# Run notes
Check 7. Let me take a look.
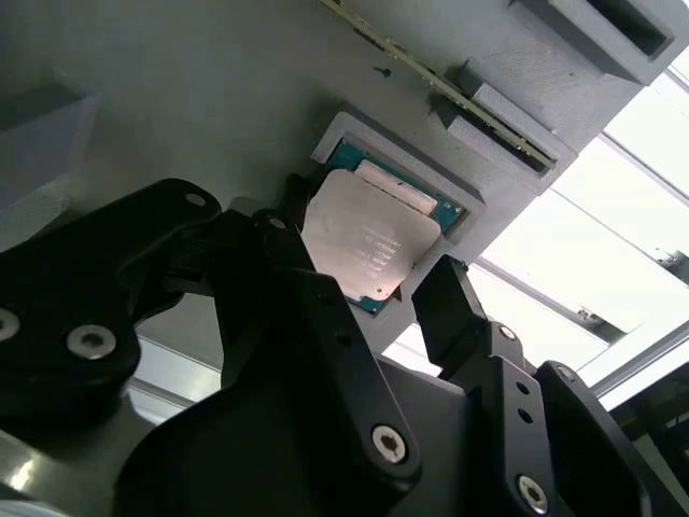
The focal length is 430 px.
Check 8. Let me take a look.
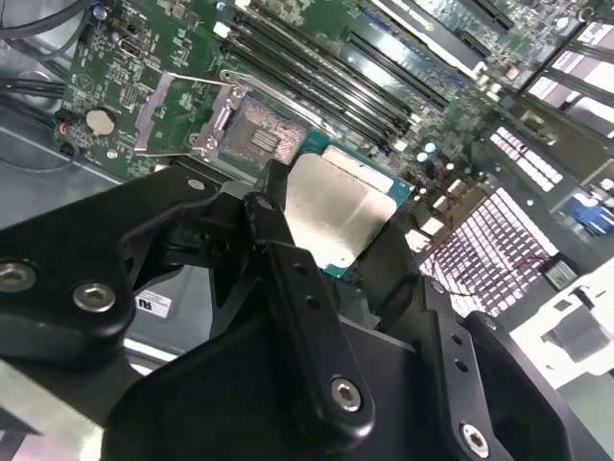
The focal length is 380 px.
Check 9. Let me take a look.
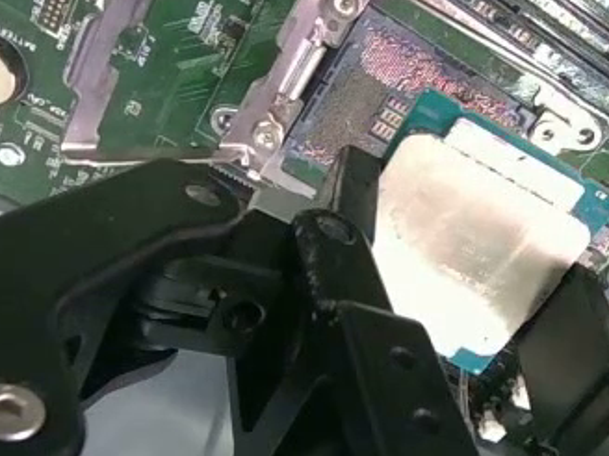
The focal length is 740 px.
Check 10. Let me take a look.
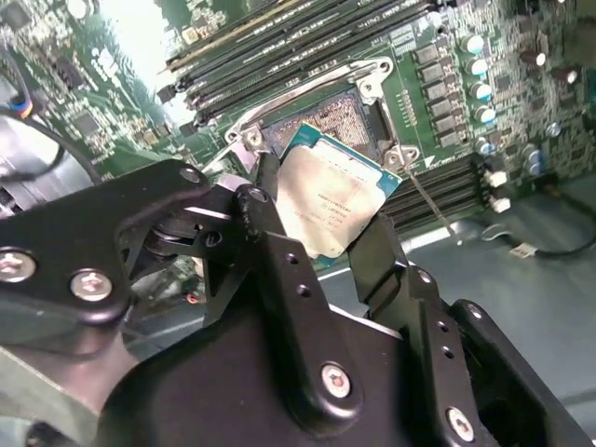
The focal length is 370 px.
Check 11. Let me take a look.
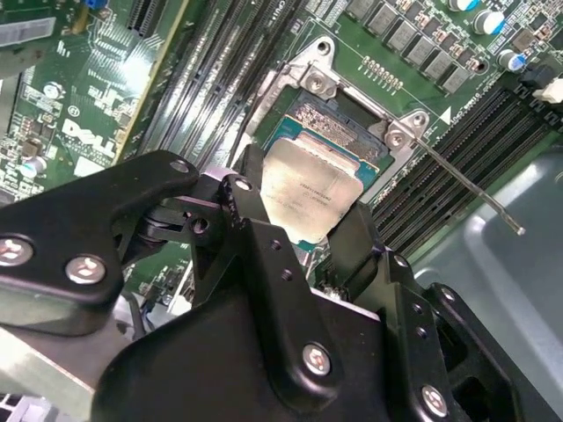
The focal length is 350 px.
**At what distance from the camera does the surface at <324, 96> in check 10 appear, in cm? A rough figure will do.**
approximately 21 centimetres

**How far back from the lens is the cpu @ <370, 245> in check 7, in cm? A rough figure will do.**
approximately 14 centimetres

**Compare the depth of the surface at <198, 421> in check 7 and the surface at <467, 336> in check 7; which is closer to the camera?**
the surface at <198, 421> in check 7

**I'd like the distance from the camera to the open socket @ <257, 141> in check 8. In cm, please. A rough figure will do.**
approximately 30 centimetres

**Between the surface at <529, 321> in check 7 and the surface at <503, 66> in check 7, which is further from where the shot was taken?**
the surface at <529, 321> in check 7

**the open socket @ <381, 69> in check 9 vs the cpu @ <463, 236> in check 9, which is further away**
the open socket

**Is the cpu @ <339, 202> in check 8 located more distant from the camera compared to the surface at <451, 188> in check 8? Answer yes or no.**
no

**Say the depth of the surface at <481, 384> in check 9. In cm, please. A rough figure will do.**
approximately 27 centimetres

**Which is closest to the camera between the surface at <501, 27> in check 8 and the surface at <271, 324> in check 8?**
the surface at <271, 324> in check 8

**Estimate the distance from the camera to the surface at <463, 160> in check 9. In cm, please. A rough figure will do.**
approximately 14 centimetres

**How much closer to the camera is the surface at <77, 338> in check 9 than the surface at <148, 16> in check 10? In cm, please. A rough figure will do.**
10 centimetres

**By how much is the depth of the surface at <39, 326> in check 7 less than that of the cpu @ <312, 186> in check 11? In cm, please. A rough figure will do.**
8 centimetres

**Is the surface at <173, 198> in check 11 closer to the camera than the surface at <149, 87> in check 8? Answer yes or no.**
yes

